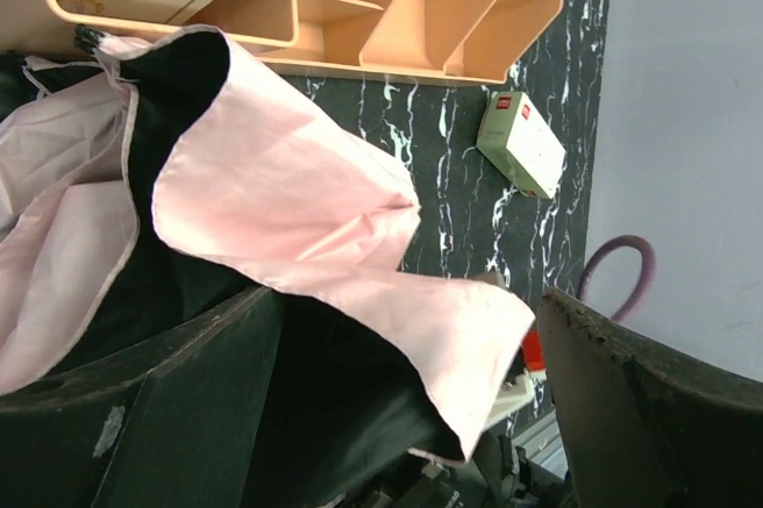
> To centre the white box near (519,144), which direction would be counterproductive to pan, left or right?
left
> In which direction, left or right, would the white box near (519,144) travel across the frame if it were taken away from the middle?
right
